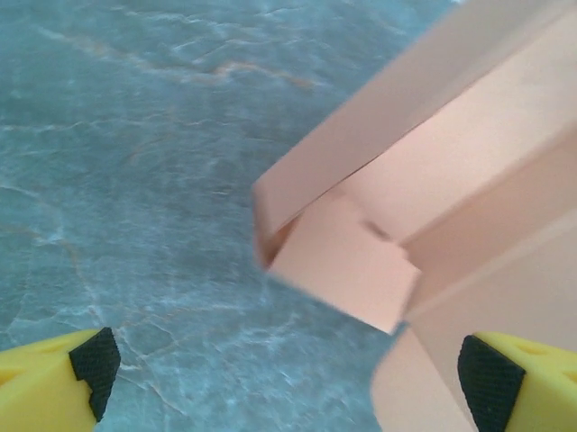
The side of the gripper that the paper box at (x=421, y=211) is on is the right.
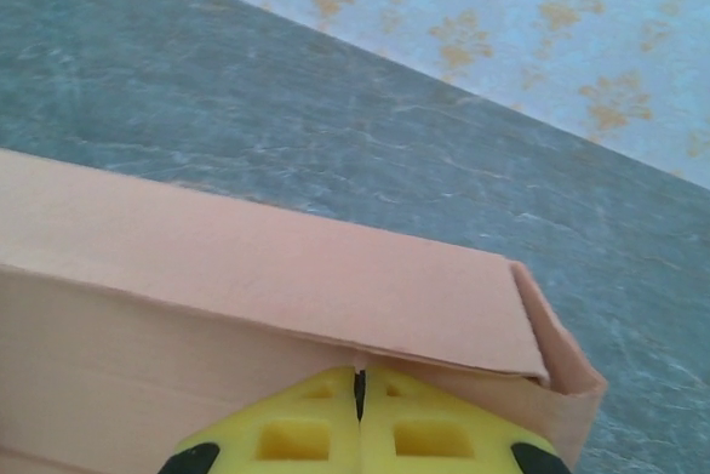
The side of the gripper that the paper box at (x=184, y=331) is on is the left.
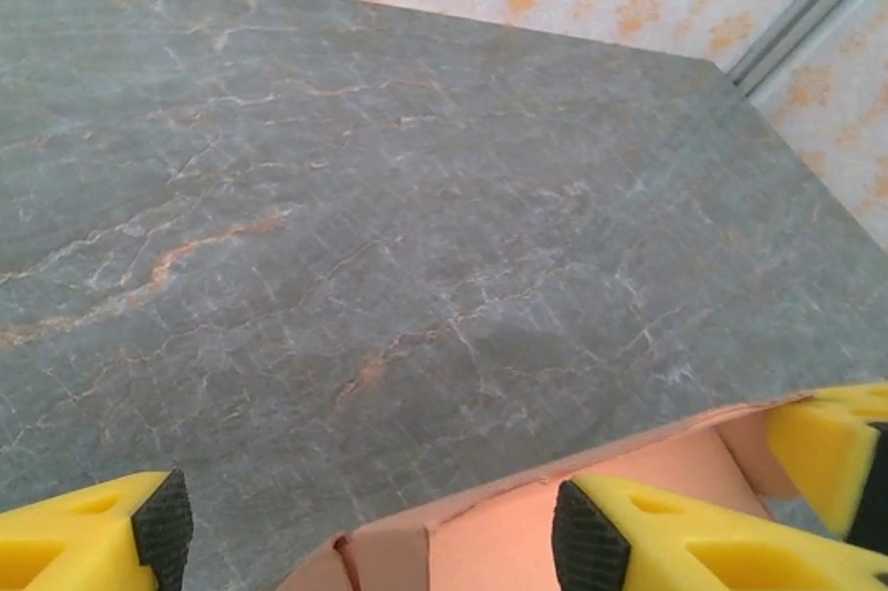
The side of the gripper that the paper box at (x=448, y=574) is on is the right.
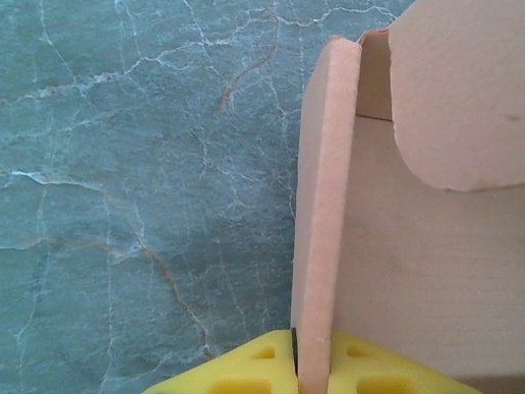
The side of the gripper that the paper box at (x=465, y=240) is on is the right.
